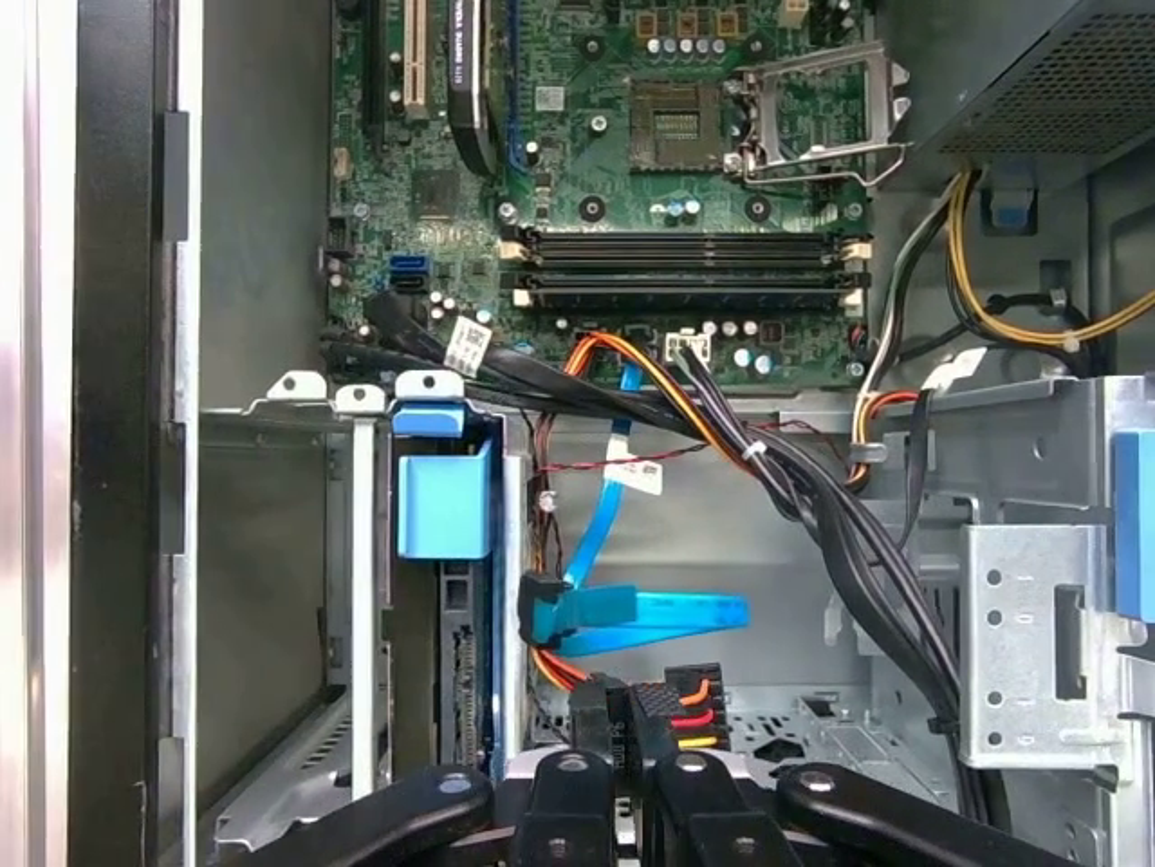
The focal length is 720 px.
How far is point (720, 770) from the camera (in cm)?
11.1
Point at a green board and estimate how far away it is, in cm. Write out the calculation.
Location: (406, 197)
Opposite edges: (333, 189), (865, 198)
Apparent size = sqrt((865 - 333)**2 + (198 - 189)**2) = 532 px
Actual size ~ 24.1 cm
Depth = focal length * actual size / apparent size = 720 * 24.1 / 532 = 32.6 cm
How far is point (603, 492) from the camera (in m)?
0.270
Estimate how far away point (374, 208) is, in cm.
32.4
